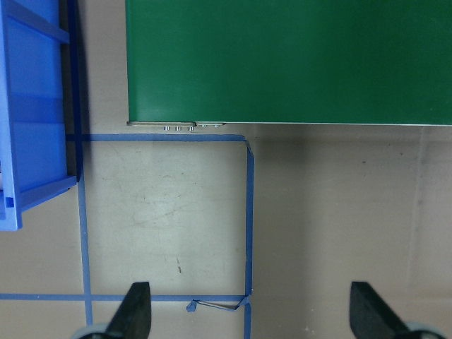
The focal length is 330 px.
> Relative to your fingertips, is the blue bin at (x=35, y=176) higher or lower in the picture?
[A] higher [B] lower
A
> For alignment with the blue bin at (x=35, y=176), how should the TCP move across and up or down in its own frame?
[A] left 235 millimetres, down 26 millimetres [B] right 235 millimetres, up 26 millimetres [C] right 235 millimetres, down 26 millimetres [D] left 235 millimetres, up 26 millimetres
D
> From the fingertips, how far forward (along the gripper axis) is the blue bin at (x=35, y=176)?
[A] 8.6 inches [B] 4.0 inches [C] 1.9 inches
A
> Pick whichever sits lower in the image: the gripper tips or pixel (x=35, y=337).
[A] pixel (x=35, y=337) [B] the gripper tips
A
